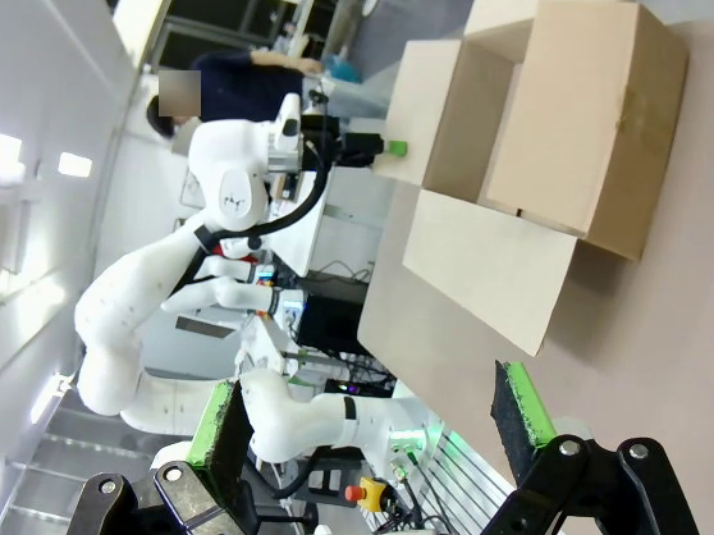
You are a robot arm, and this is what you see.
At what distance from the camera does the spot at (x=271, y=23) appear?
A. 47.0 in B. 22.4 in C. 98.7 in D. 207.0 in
D
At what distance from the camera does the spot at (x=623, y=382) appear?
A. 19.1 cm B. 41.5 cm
B
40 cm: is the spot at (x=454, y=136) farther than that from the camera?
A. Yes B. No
A
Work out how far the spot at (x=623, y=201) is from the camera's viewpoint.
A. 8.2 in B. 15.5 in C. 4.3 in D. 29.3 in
B
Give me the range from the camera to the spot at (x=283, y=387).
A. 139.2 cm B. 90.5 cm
B
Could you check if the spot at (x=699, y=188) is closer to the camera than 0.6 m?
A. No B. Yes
B
